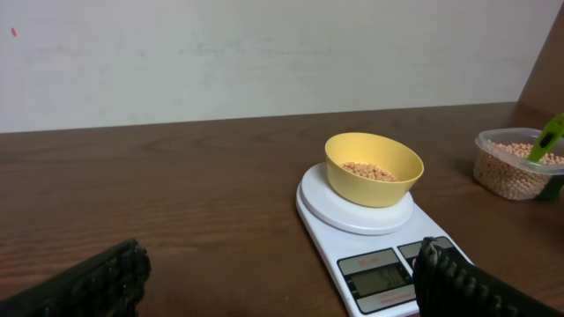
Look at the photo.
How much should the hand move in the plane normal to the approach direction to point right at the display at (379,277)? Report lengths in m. You'd move 0.092 m to the right and 0.151 m down.
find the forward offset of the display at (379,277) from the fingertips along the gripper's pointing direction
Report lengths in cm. I'd say 12.5 cm.
